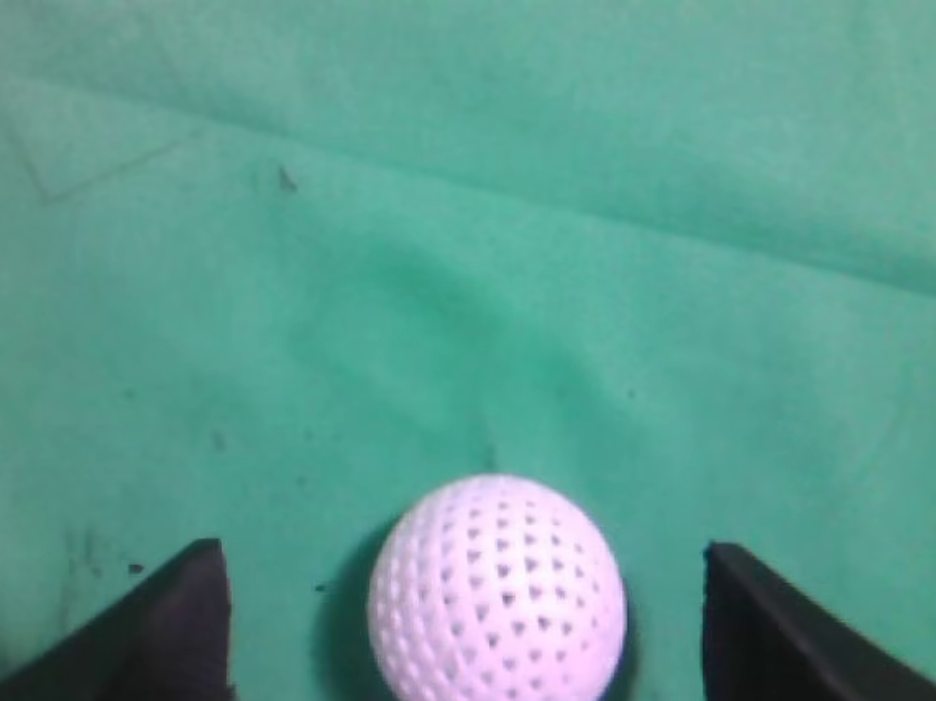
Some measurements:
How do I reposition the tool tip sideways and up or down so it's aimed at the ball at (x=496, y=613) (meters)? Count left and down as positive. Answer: [-0.005, +0.006]
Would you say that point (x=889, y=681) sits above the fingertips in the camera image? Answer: no
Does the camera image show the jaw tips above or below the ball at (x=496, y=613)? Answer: above
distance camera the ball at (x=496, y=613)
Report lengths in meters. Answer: 0.114
